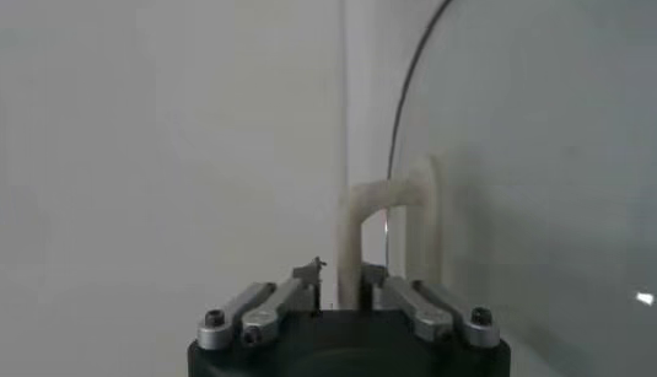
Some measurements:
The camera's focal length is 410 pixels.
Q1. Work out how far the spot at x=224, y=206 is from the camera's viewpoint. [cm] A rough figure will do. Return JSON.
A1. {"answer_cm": 54}

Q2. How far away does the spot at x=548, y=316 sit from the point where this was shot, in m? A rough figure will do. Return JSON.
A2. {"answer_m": 0.15}

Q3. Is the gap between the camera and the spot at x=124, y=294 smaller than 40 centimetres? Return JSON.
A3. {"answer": false}

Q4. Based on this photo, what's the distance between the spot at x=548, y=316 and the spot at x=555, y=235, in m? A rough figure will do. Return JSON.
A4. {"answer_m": 0.03}

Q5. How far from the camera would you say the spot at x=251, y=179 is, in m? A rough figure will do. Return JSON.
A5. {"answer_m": 0.54}

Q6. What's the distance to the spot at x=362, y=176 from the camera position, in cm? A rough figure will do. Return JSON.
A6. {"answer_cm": 45}

